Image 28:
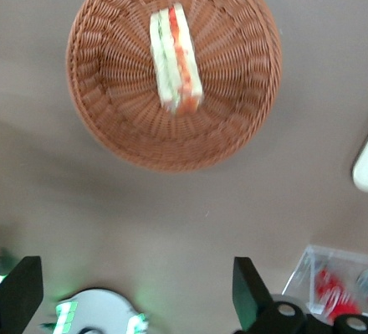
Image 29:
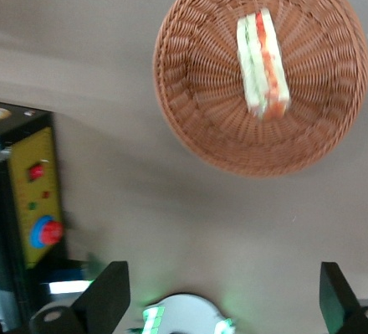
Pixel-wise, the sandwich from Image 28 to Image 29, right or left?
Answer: right
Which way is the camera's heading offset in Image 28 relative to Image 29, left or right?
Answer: right
